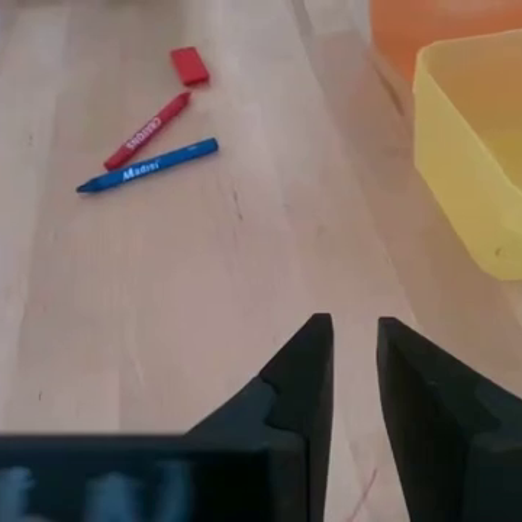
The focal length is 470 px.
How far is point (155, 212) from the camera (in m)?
0.269
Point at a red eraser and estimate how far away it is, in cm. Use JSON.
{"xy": [190, 64], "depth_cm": 35.3}
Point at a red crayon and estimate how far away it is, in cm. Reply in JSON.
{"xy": [148, 131], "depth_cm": 30.7}
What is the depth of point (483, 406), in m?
0.065
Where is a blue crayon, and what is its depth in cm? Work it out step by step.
Pixel: (148, 164)
Edges: (79, 191), (217, 143)
Size in pixels = sqrt((217 - 79)**2 + (191 - 143)**2) = 146 px
Real size ~ 8.7 cm
Distance = focal length * real size / size in pixels = 470 * 8.7 / 146 = 28.0 cm
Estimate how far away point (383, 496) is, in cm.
17.9
